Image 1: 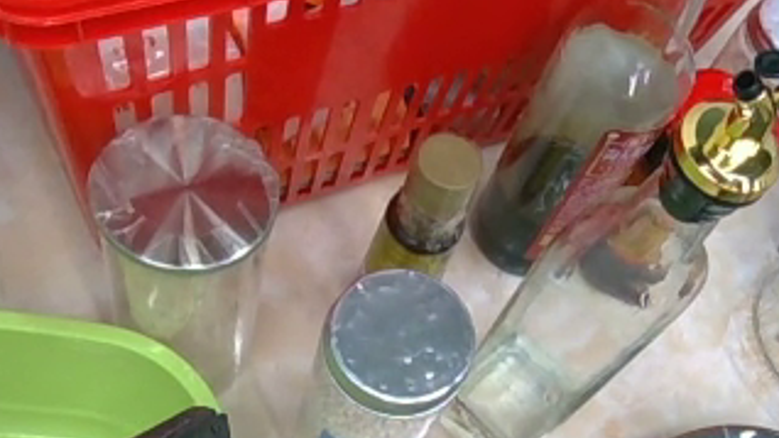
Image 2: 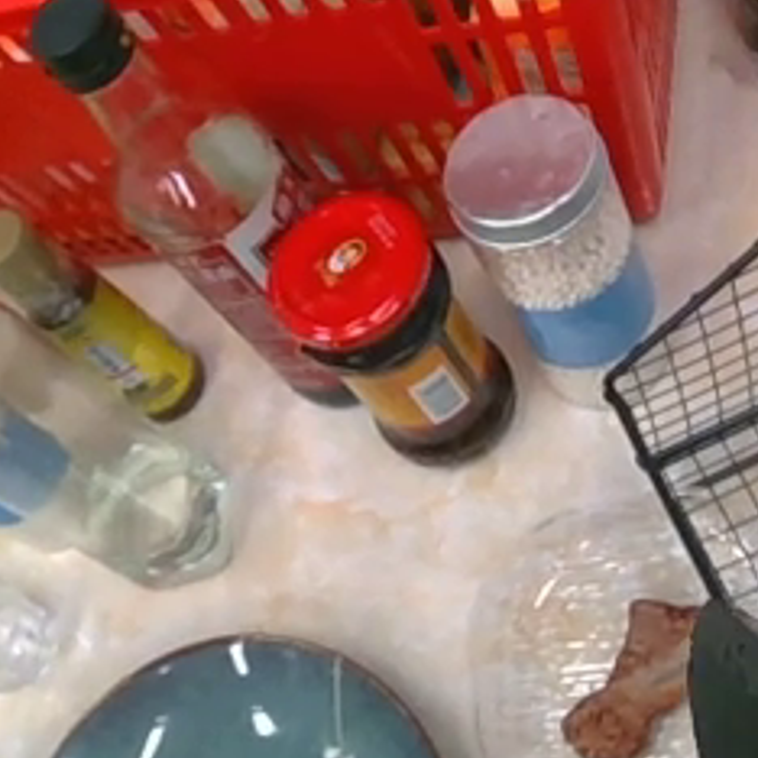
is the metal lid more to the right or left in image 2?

right

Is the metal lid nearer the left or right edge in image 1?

left

